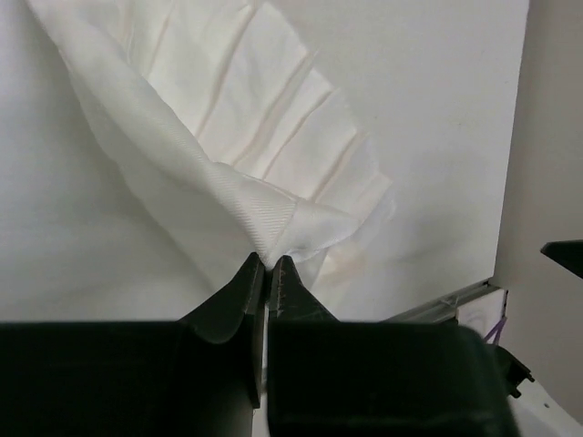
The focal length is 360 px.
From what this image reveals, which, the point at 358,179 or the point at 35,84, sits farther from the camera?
the point at 358,179

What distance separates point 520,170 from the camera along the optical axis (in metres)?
0.719

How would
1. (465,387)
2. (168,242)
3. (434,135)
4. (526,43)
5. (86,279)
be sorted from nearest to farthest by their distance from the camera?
(465,387)
(86,279)
(168,242)
(434,135)
(526,43)

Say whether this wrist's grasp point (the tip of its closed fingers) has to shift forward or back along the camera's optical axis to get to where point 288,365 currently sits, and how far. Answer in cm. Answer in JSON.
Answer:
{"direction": "back", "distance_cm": 11.4}

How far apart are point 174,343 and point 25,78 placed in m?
0.288

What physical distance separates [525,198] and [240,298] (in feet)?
2.640

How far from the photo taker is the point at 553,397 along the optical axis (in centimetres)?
72.2

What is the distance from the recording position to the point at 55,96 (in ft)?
0.842

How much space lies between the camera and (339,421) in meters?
0.029

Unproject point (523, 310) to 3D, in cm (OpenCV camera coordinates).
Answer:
(50.5, 18.8, 74.9)

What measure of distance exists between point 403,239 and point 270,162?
274 mm

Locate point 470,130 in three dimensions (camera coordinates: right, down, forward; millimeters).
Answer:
(312, -153, 595)

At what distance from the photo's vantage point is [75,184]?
0.900 ft

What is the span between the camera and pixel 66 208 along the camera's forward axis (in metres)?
0.275

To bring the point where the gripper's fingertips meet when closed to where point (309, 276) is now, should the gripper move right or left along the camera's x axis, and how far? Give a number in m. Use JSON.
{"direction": "right", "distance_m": 0.034}

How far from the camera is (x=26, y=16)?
0.240 metres

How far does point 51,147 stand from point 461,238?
627mm

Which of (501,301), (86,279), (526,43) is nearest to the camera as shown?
(86,279)

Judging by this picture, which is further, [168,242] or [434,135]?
[434,135]

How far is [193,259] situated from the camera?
0.341 metres

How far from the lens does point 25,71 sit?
0.803 feet

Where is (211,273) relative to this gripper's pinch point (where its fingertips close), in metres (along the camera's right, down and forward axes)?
(-0.066, 0.034, 0.200)

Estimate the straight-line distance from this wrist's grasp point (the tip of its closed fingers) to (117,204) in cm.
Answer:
20.0

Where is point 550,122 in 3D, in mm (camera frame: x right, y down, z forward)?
(505, -189, 671)

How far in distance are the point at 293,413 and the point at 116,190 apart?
0.299 m

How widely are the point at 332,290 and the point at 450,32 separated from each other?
1.348 ft

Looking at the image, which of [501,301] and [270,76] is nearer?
[270,76]
